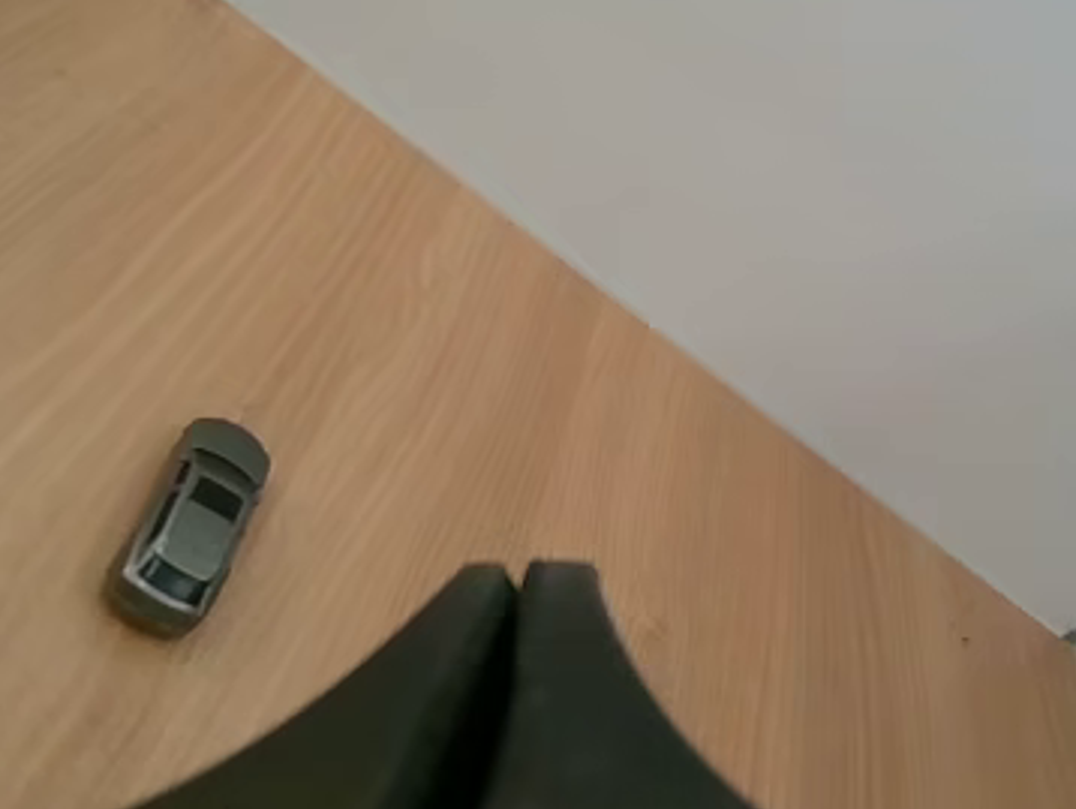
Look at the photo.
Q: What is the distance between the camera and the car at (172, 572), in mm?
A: 291 mm.
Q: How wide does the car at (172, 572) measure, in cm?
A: 2.5 cm.
